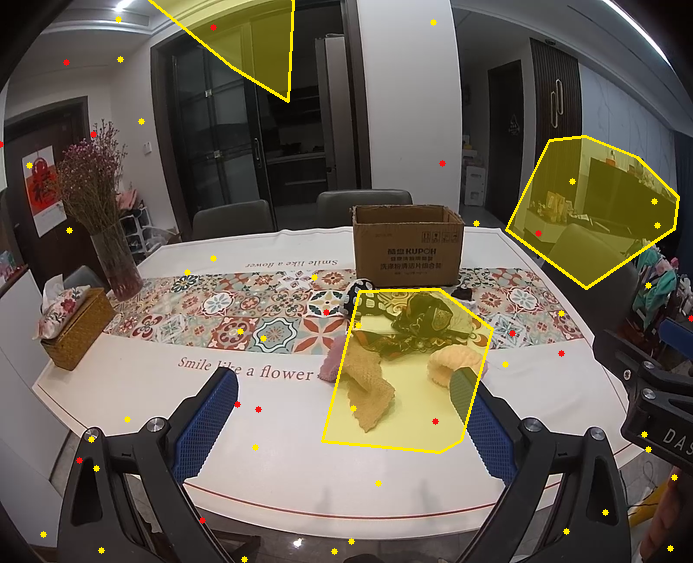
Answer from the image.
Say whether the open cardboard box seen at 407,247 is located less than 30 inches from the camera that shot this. yes
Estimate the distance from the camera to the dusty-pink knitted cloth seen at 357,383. 14.9 inches
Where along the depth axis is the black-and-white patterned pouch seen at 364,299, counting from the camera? 19.6 inches
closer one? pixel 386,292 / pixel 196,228 pixel 386,292
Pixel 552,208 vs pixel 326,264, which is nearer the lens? pixel 326,264
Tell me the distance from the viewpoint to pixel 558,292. 20.3 inches
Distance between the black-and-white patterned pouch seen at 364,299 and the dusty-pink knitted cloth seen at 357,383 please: 6.8 inches
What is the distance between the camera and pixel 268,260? 29.9 inches
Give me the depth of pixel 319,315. 21.1 inches
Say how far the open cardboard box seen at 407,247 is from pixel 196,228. 36.0 inches
